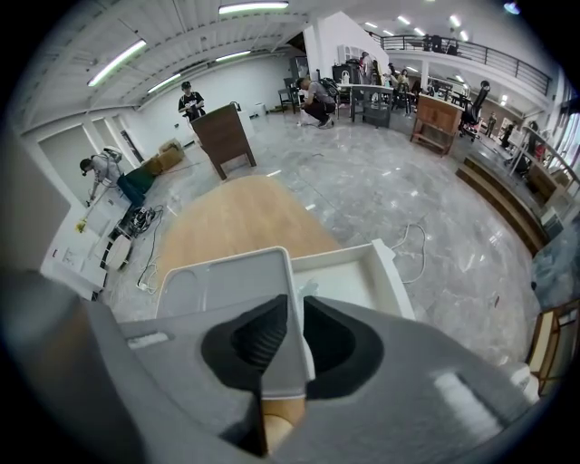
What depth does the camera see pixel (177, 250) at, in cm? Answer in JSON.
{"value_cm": 36.1}
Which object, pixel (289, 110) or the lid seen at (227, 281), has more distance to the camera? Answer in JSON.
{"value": "pixel (289, 110)"}
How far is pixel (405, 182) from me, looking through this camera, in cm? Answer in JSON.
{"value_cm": 100.3}
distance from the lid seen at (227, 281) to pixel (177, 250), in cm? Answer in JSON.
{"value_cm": 32.5}
